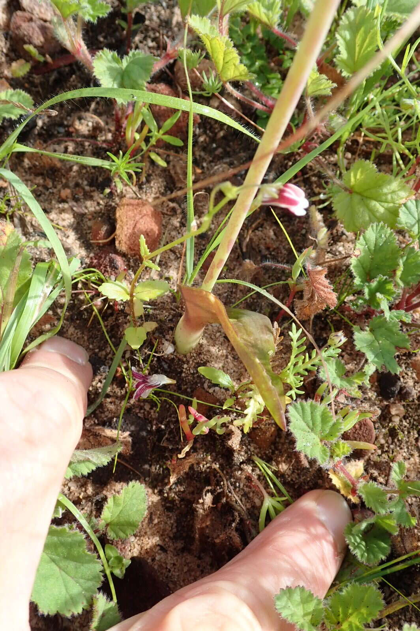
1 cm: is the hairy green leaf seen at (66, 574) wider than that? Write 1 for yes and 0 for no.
1
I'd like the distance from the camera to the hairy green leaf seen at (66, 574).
15.4 cm
